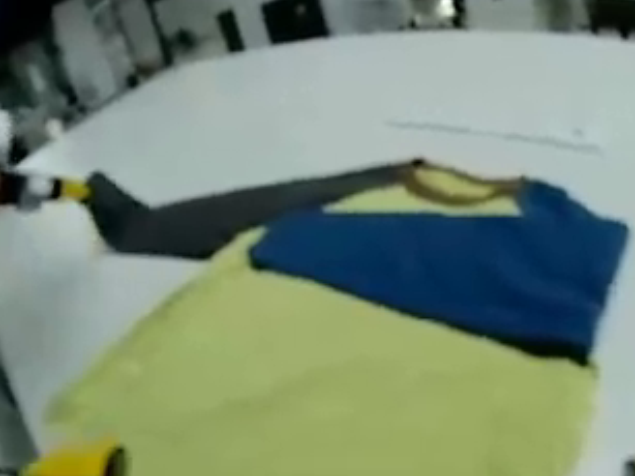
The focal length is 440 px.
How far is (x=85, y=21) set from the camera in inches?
189.65

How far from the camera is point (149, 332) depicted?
0.36 m

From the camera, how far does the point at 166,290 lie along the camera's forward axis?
0.41 metres

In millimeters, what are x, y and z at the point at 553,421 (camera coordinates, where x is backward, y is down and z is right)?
(-195, 100, 126)

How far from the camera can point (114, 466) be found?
9.2 cm

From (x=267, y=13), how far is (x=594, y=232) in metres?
2.83

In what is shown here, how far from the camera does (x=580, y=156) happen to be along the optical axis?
15.76 inches

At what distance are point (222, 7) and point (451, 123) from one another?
335.6cm

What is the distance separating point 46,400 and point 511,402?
1.259 feet

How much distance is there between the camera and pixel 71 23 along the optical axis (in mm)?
4683

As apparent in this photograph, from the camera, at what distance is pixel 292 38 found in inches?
104.30

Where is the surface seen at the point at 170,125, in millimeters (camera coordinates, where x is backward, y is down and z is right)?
(-951, -263, -346)

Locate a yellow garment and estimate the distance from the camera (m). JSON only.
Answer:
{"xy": [348, 404], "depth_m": 0.250}

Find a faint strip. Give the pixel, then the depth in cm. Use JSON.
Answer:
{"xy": [493, 131], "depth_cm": 49.1}

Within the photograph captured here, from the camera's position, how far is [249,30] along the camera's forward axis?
3.04m

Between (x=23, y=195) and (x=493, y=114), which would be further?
(x=493, y=114)

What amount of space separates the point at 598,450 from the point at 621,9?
130.23 inches

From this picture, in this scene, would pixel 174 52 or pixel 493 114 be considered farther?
pixel 174 52

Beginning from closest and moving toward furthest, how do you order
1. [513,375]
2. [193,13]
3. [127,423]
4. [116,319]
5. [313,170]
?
[513,375] → [127,423] → [116,319] → [313,170] → [193,13]
